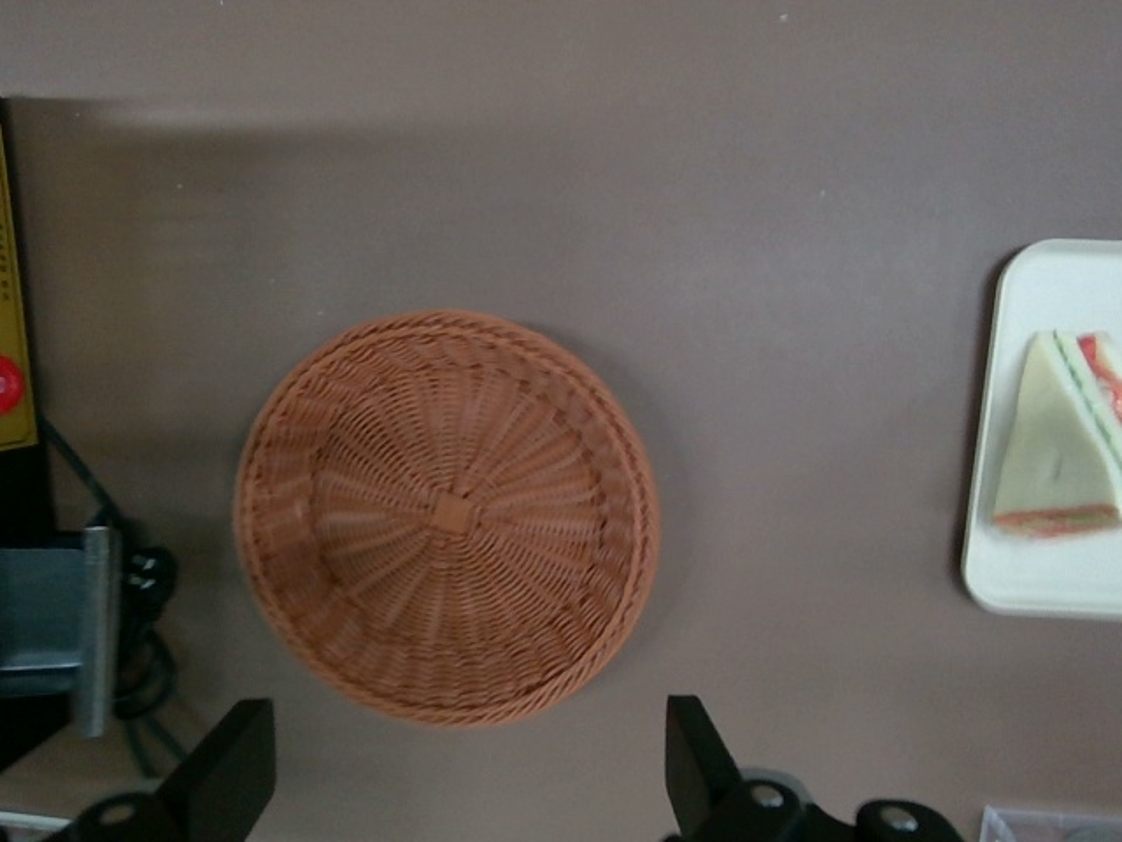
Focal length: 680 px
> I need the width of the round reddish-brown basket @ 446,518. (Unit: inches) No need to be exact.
Best guess: 12 inches.
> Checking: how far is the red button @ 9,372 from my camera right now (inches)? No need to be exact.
Estimated at 19 inches.
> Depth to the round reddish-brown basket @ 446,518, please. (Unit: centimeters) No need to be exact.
Estimated at 51 centimeters.
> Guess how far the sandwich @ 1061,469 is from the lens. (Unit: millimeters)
About 477 millimeters from the camera.
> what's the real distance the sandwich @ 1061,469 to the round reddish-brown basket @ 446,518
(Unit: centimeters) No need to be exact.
Best guess: 44 centimeters.
